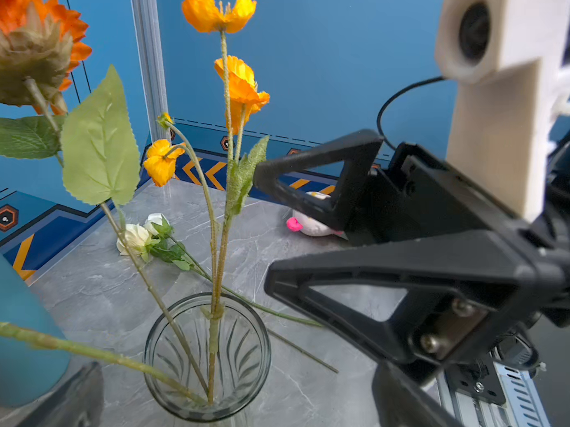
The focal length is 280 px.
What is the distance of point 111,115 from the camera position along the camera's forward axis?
0.628 feet

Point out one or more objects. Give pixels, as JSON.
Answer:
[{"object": "glass vase", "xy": [148, 352]}]

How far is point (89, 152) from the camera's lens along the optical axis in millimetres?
179

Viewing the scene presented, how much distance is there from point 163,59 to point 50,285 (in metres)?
0.581

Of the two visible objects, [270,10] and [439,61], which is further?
[270,10]

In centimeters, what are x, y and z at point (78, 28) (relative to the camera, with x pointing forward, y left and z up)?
(18.8, 15.7, 13.2)

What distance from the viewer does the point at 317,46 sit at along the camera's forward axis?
0.631 meters

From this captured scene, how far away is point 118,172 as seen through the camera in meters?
0.206

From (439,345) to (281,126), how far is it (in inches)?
26.43

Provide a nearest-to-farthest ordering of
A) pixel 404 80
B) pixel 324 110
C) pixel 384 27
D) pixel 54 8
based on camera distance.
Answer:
pixel 54 8 → pixel 384 27 → pixel 404 80 → pixel 324 110

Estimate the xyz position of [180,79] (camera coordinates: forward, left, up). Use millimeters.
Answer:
(724, 288, 342)

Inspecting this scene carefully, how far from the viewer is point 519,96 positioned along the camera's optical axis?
0.118 m

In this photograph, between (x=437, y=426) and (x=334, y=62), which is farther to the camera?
(x=334, y=62)

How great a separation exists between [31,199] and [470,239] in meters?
0.657

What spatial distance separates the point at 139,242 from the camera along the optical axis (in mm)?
531

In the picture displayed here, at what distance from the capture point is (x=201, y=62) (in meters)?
0.691

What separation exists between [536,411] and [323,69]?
25.76 inches

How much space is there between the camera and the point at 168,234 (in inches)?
23.00
